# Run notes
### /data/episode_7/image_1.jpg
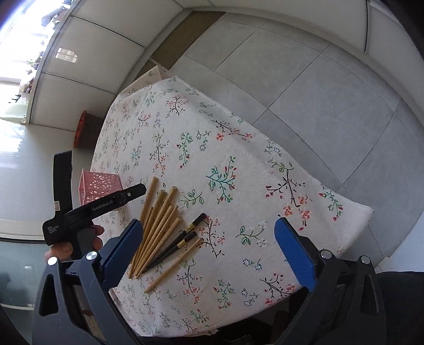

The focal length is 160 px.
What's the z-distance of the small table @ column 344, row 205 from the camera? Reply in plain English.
About 13.9 centimeters from the camera.
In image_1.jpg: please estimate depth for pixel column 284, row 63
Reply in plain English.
39.9 centimeters or so.
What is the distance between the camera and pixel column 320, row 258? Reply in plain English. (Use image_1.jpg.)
It's 6.2 centimeters away.
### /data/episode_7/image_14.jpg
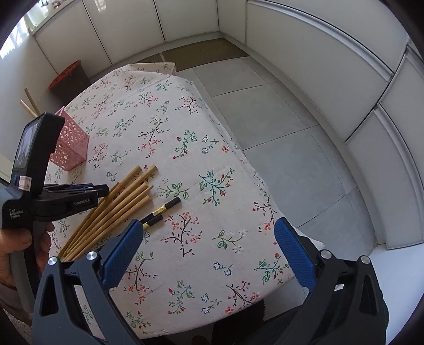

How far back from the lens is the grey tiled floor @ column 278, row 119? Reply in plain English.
It's roughly 57.5 centimeters from the lens.
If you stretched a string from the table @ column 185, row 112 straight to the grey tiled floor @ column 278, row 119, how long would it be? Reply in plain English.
Roughly 44.9 centimeters.
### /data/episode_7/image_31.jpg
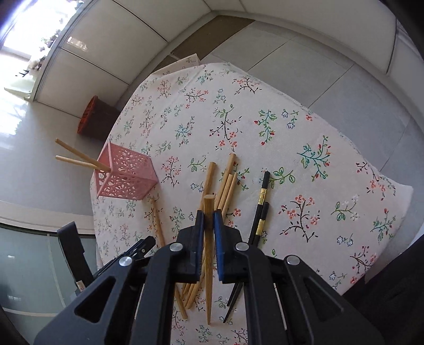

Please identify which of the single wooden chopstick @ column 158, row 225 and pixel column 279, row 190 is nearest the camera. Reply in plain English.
Pixel column 279, row 190 is closer to the camera.
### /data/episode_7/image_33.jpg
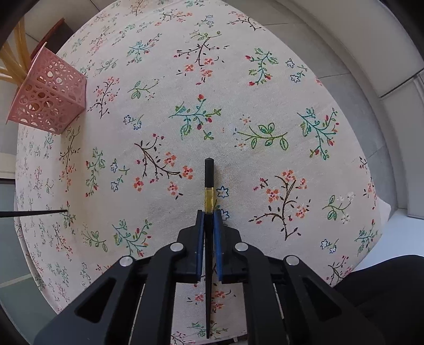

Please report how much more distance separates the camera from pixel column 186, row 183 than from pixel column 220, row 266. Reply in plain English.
I'd say 6.0 centimeters.
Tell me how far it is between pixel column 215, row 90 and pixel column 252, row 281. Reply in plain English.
About 14.1 centimeters apart.
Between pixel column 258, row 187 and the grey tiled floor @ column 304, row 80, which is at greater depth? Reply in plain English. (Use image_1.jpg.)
I'd go with the grey tiled floor @ column 304, row 80.
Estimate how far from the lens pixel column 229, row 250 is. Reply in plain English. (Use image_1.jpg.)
Roughly 18.5 centimeters.
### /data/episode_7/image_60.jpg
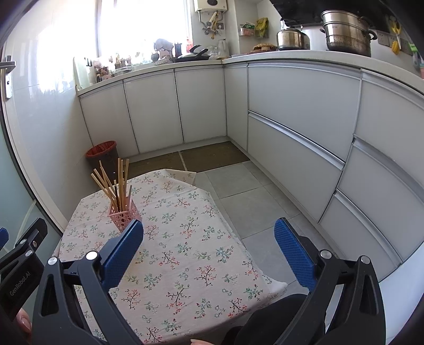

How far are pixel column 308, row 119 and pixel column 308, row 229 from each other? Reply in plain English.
About 53.2 centimeters apart.
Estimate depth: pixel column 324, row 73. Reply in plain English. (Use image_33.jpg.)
Approximately 44.5 centimeters.
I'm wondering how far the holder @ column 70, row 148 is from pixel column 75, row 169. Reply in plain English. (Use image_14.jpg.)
Around 5.9 centimeters.
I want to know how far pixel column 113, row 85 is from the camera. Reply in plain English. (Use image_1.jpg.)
I'd estimate 90.0 centimeters.
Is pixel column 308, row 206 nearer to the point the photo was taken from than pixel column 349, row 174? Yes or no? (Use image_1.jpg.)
yes
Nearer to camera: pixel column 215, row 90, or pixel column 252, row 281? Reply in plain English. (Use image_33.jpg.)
Pixel column 252, row 281 is closest.
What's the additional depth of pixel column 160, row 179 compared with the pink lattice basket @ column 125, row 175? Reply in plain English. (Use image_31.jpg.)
5.7 centimeters, approximately.
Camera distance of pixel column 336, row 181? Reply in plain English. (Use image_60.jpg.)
47.9 centimeters or so.
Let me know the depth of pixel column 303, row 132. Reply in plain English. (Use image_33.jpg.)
11.9 centimeters from the camera.
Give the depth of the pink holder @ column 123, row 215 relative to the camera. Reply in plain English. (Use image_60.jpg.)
That's 40.9 centimeters.
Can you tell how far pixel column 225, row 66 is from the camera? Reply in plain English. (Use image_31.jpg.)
Estimated at 28.8 centimeters.
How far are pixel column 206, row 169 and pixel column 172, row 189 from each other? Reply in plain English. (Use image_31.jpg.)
That's roughly 7.2 centimeters.
